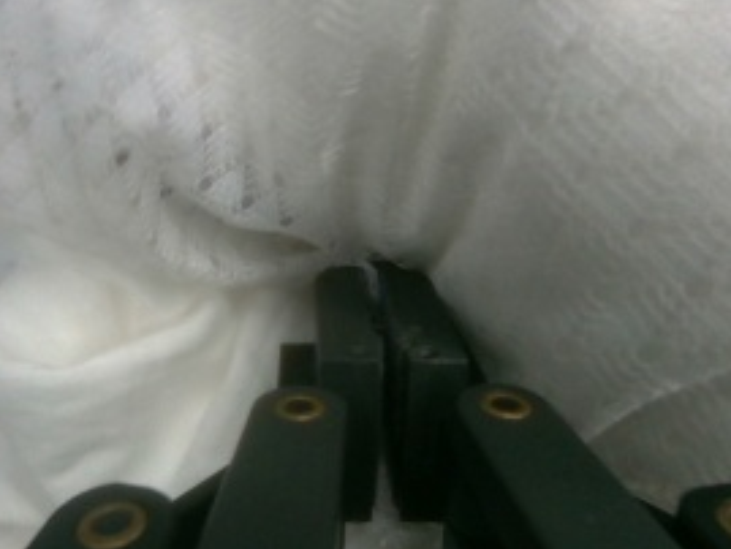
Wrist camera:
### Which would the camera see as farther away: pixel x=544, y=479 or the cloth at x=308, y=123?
The cloth at x=308, y=123.

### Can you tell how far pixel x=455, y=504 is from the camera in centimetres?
7.4 cm.

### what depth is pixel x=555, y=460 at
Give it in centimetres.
6.3 cm.

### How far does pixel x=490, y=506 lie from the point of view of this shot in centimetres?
6.3 cm.

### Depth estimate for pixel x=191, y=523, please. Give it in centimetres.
6.0 cm.

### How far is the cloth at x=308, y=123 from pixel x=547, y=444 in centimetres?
5.4 cm.

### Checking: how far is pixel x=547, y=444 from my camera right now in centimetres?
6.5 cm.

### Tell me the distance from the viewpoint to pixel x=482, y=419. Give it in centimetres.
6.9 cm.

